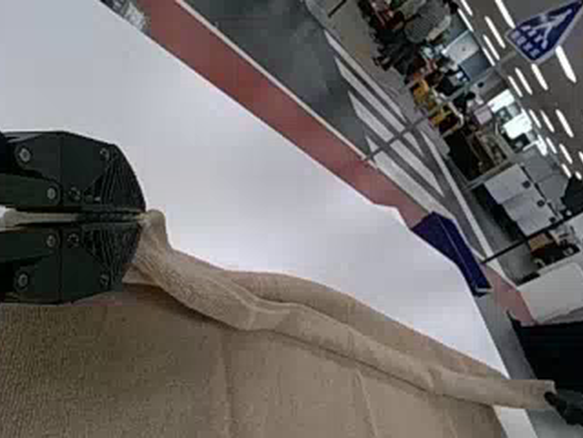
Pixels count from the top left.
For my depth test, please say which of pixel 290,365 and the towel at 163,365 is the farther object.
Pixel 290,365.
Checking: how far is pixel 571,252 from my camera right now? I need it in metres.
Around 6.975 metres.
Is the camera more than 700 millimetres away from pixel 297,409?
No.
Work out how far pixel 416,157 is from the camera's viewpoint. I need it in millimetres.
Around 5758 millimetres.
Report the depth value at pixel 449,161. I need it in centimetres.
Around 738.3 centimetres.
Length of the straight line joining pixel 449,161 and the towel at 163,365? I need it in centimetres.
Around 779.8 centimetres.
